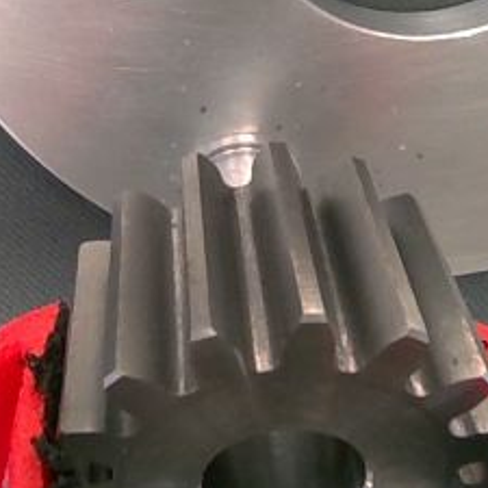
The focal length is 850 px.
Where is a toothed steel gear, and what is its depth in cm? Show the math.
Location: (283, 408)
Opposite edges: (61, 410), (478, 342)
Apparent size = sqrt((478 - 61)^2 + (410 - 342)^2) = 423 px
True size ≈ 3.8 cm
Distance from the camera = focal length * true size / apparent size = 850 * 3.8 / 423 = 7.6 cm
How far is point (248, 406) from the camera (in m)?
0.073
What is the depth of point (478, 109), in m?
0.116
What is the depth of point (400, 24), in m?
0.113
